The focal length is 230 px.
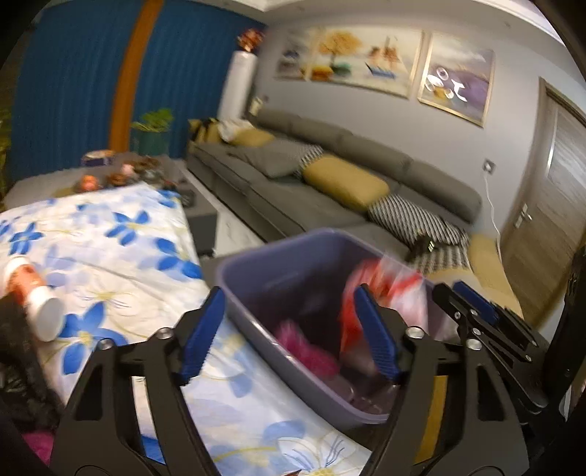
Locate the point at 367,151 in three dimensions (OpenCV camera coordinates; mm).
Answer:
(626, -661, 1652)

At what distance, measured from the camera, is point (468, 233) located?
3.845 feet

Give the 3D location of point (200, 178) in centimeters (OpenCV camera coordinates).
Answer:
(-93.0, -56.3, 214.8)

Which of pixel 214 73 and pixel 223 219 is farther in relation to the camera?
pixel 214 73

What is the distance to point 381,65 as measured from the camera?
152.1 cm

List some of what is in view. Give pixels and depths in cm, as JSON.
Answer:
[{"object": "purple bin", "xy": [256, 292], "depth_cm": 28.9}, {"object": "flower-print cloth", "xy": [121, 249], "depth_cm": 26.0}]

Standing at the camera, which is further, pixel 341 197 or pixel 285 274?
pixel 341 197

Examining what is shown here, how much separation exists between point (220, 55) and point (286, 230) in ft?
9.652

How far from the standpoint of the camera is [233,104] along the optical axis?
269.1 cm

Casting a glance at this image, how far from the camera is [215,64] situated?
239.5 cm

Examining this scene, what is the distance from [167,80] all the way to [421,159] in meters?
3.094

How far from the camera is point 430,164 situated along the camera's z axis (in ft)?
4.667

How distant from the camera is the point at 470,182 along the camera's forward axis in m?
1.254

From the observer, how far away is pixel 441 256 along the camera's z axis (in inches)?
28.41

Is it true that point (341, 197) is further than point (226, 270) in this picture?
Yes

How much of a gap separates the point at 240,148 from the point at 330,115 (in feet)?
3.256

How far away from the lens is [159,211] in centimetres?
37.7

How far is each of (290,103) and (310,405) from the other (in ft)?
9.375
